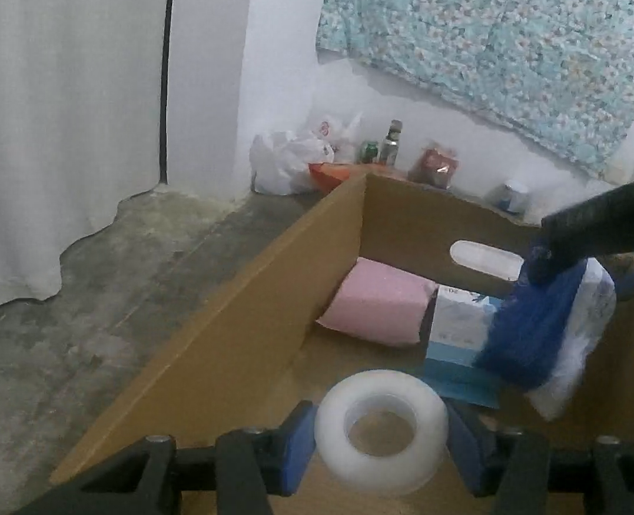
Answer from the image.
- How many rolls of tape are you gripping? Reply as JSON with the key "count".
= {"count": 1}
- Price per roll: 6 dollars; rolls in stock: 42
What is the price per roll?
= 6 dollars
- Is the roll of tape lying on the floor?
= No, the roll of tape is held between your gripper's fingers.
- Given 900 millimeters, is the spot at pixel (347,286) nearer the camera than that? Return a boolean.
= true
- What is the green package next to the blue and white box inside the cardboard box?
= The package beside the blue and white box is pink, not green, and it looks like a soft wrapped pack.
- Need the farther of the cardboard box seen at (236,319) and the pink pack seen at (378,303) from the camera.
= pink pack
